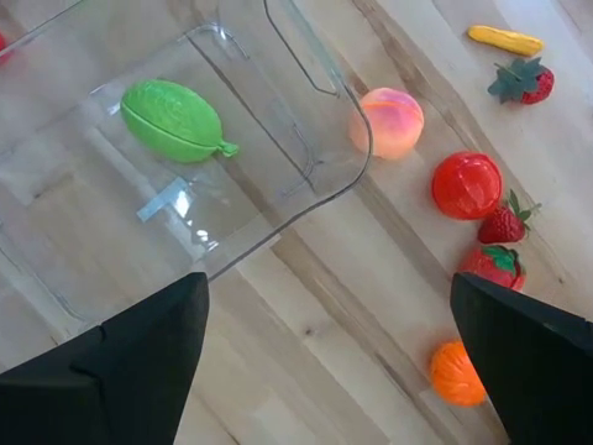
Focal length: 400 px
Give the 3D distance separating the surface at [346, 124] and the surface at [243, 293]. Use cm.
16 cm
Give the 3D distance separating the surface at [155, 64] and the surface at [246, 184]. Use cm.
11 cm
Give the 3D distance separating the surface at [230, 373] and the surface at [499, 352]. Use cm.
27 cm
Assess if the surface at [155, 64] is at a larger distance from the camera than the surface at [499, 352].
Yes
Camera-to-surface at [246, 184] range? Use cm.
32 cm
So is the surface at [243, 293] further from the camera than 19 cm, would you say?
Yes
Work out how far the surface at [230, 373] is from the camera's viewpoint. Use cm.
33 cm
